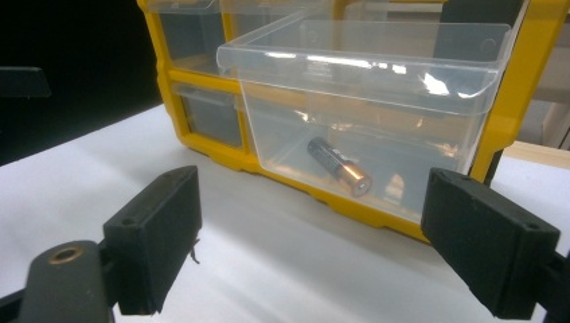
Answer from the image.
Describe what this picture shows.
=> Two dark gripper fingers reach over a white surface towards a yellow-framed storage unit with clear drawers, the largest of which is pulled out and has a small cylinder with a coppery end inside.
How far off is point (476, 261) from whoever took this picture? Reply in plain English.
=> From the lens, point (476, 261) is about 75 mm away.
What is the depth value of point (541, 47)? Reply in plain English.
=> The camera sees point (541, 47) at a depth of 155 mm.
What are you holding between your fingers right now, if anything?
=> Nothing, the gripper is empty.
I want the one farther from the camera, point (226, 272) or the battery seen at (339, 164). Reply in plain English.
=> Given point (226, 272) and the battery seen at (339, 164), the farther one from the lens is point (226, 272).
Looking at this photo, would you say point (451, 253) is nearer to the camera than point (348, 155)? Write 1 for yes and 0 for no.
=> 1
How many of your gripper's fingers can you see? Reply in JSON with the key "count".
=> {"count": 2}
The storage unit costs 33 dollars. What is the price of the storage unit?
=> 33 dollars
